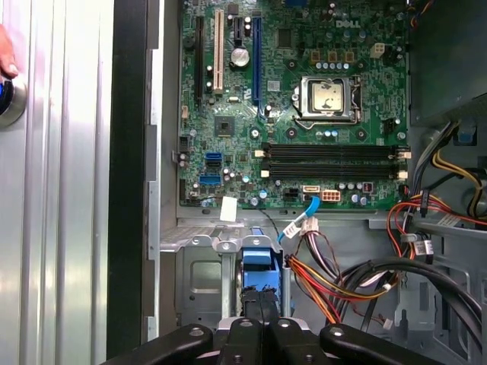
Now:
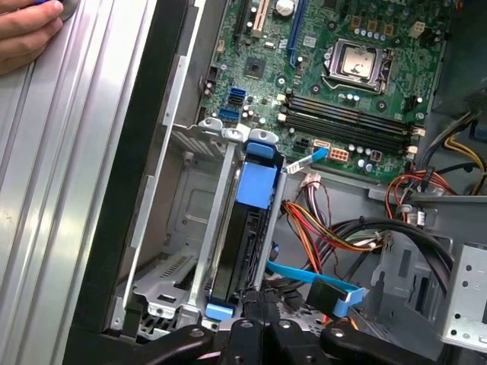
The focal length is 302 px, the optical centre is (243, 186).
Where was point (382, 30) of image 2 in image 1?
[343, 58]
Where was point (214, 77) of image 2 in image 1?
[186, 145]
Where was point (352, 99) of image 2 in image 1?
[330, 134]
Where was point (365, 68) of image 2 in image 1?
[336, 101]
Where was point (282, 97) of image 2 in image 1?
[260, 153]
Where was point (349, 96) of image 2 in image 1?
[327, 133]
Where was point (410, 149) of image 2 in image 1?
[400, 175]
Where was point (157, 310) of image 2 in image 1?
out of view
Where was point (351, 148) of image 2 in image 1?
[342, 186]
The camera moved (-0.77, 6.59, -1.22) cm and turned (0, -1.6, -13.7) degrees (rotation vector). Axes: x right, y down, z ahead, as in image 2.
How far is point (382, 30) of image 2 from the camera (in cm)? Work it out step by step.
Match in image 1: (343, 58)
Lens distortion: small
Without the rotation = (343, 58) rotated by (0, 1.6, 13.7) degrees = (380, 85)
Disparity in y = 85 - 30 = 55 px
Pixels from centre = 85 - 186 = -101 px
Depth = (focal length * move down - pixels from centre * move ahead) / disparity = (302 * 6.59 - (-101) * (-1.22)) / 55 = (1990.18 - 123.22) / 55 = 1866.96 / 55 = 33.9 cm
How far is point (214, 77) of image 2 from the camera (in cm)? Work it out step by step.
Match in image 1: (186, 145)
Lens distortion: small
Without the rotation = (186, 145) rotated by (0, 1.6, 13.7) degrees = (206, 134)
Disparity in y = 134 - 77 = 57 px
Pixels from centre = 134 - 186 = -52 px
Depth = (focal length * move down - pixels from centre * move ahead) / disparity = (302 * 6.59 - (-52) * (-1.22)) / 57 = (1990.18 - 63.44) / 57 = 1926.74 / 57 = 33.8 cm
